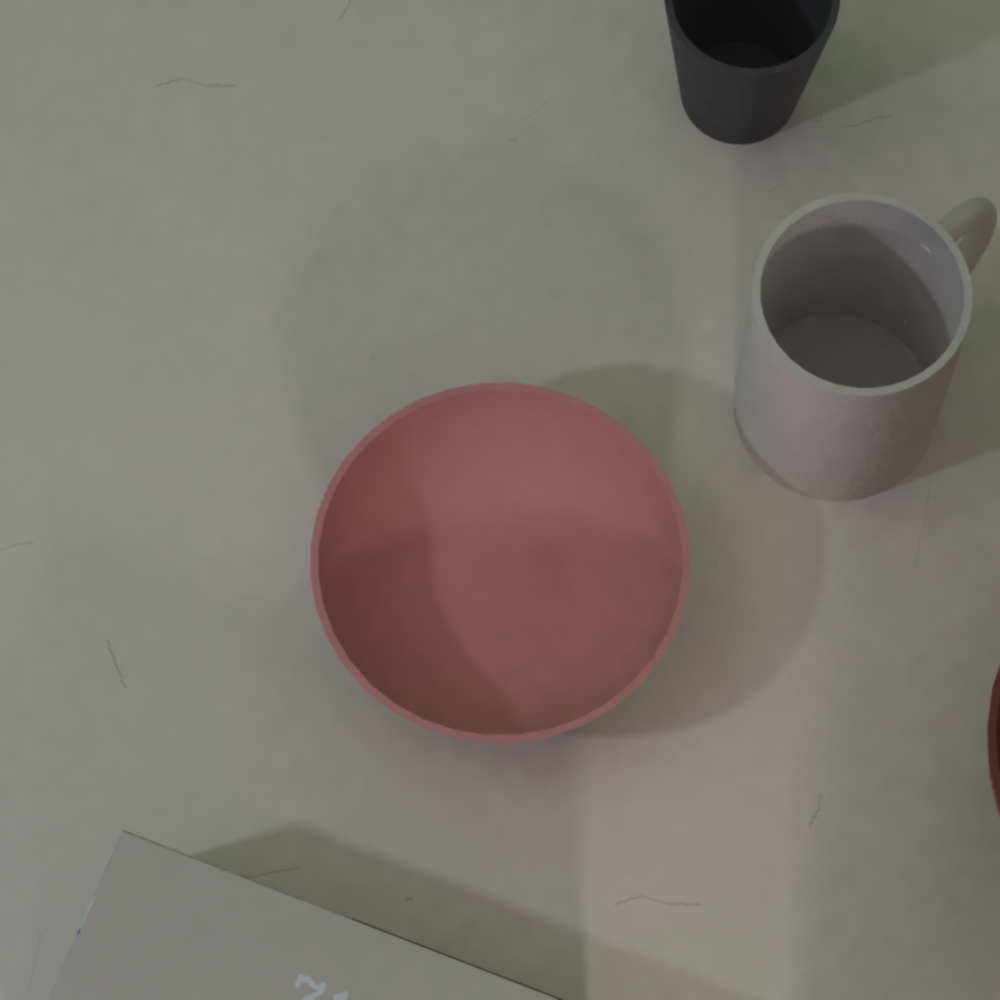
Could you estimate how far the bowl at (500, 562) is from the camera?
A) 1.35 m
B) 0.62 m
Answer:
A
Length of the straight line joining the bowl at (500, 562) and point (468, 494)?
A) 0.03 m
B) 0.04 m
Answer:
A
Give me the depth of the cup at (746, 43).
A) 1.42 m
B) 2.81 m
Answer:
A
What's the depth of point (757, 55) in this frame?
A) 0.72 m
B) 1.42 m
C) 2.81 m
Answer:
B
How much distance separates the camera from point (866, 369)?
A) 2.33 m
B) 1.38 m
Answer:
B
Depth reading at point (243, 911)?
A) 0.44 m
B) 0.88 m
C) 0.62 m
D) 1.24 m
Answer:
D
